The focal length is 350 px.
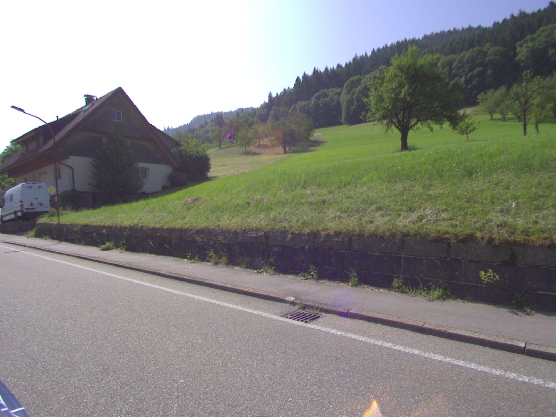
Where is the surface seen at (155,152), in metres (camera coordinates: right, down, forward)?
(-13.11, -5.80, 36.53)

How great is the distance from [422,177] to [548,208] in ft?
7.76

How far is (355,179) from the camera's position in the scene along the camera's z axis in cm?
877

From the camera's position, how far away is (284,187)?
10106 millimetres

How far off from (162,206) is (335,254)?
8.32 meters

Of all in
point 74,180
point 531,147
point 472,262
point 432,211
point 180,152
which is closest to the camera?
point 472,262

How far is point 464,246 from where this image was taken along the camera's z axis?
541cm

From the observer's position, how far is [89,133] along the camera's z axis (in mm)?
30756

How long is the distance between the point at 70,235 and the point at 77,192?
15.6 metres

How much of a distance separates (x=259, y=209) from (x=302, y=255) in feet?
8.13

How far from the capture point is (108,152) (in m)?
29.5

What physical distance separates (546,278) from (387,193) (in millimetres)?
3165

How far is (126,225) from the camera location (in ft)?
41.5

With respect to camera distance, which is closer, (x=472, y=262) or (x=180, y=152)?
(x=472, y=262)

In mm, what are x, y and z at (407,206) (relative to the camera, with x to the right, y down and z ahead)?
(2406, -30, 6585)

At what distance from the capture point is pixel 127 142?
34048 mm

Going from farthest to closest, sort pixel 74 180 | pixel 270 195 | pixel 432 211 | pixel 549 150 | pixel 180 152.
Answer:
1. pixel 180 152
2. pixel 74 180
3. pixel 270 195
4. pixel 549 150
5. pixel 432 211

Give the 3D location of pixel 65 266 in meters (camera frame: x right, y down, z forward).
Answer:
(-6.46, 1.70, 10.32)

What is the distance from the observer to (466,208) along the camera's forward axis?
5924 mm

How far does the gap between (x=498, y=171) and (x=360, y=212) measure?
2.60m

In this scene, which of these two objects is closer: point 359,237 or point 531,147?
point 359,237

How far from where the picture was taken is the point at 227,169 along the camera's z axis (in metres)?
64.7
